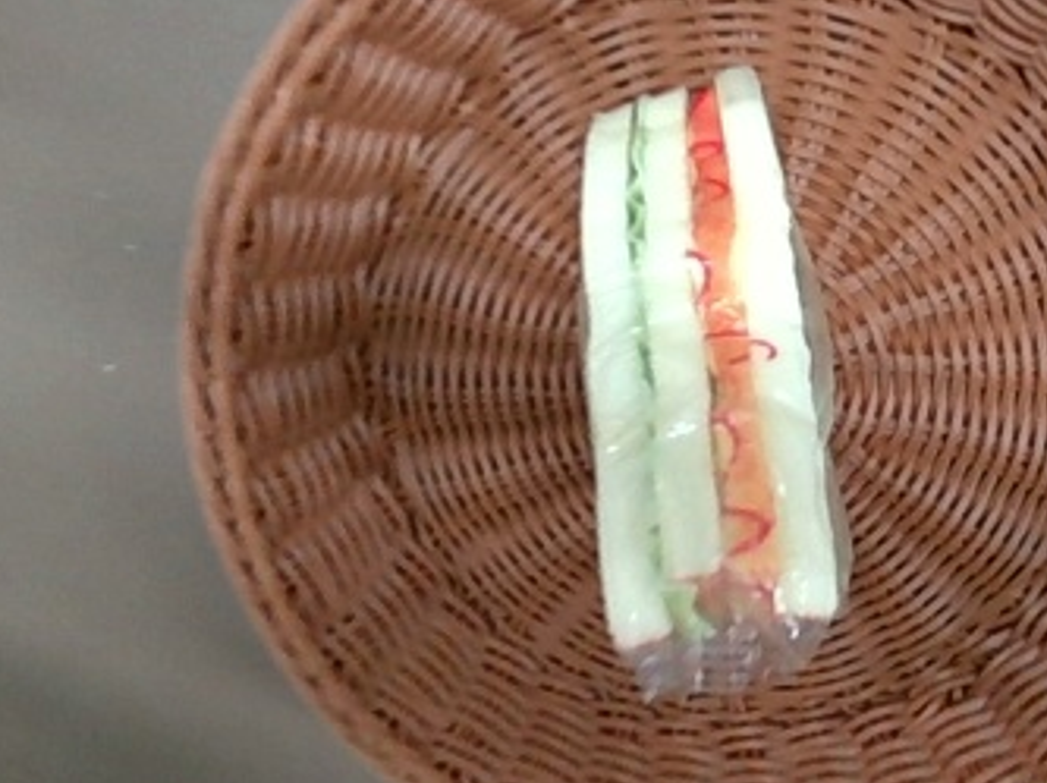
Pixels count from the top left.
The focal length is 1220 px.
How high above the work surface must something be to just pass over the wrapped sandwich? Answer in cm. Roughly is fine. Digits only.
13

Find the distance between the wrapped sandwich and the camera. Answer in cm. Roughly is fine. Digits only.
25

